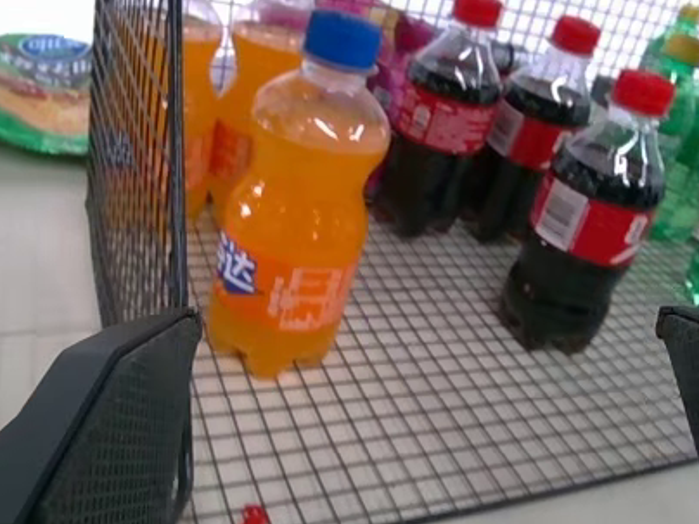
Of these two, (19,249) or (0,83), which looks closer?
(19,249)

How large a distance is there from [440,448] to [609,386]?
125 millimetres

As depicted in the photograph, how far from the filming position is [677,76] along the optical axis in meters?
0.47

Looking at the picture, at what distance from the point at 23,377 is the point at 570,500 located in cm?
23.2

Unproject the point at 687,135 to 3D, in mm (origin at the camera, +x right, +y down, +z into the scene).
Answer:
(253, -94, 502)

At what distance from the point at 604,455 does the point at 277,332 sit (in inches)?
6.43

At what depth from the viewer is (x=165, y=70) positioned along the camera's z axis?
176 mm

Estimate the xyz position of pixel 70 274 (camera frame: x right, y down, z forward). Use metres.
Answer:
(-0.139, 0.006, 0.344)

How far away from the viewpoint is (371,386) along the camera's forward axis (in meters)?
0.32

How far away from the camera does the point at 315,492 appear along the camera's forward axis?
0.854 feet

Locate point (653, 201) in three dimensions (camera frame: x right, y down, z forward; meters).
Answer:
(0.150, -0.030, 0.332)

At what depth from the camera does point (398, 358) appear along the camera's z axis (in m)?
0.34

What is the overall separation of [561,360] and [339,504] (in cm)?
17.3

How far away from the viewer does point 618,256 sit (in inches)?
13.46

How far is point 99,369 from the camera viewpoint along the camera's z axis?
7.4 centimetres

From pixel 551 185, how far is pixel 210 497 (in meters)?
0.22

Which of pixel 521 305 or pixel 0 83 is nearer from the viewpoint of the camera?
pixel 521 305

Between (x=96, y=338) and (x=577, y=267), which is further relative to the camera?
(x=577, y=267)

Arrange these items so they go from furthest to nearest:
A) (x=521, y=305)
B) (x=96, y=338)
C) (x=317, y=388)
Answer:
(x=521, y=305) → (x=317, y=388) → (x=96, y=338)

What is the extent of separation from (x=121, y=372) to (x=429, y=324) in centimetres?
30.9

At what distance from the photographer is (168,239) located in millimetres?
174

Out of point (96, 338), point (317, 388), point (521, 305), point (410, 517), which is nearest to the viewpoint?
point (96, 338)

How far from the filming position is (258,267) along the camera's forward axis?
27.9 cm
